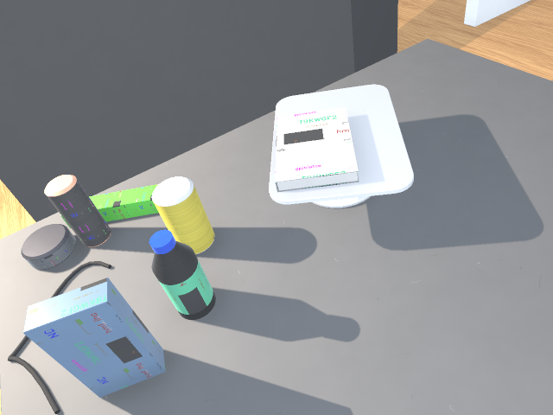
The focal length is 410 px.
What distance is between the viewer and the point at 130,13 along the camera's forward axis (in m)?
1.027

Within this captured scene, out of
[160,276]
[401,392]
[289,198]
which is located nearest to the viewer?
[401,392]

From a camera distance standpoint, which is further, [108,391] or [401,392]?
[108,391]

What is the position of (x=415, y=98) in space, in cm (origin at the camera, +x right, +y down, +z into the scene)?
(30.3, -23.7, 90.3)

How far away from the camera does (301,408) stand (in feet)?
1.587

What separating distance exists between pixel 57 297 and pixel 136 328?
95 millimetres

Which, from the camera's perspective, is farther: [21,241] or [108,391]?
[21,241]

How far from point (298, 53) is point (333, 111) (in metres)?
0.706

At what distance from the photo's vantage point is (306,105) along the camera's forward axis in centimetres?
77.2

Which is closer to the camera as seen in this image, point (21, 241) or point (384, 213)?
point (384, 213)

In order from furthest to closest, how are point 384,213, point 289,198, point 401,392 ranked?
point 384,213 > point 289,198 > point 401,392

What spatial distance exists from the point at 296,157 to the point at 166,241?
23.5 cm

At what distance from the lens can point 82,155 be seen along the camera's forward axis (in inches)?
45.57

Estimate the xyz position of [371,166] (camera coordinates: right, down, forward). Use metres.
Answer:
(0.140, -0.061, 0.614)

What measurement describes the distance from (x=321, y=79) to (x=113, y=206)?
0.917m

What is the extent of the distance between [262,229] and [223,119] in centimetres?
70.9

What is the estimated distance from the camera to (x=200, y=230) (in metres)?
0.661

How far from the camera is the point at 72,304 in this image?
44.0 centimetres

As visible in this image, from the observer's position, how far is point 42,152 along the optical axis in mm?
1101

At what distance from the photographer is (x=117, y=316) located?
45.2 centimetres

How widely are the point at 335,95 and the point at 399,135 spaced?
0.177 meters

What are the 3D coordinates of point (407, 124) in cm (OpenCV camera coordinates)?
(26.7, -17.0, 84.3)

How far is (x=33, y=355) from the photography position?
605 mm
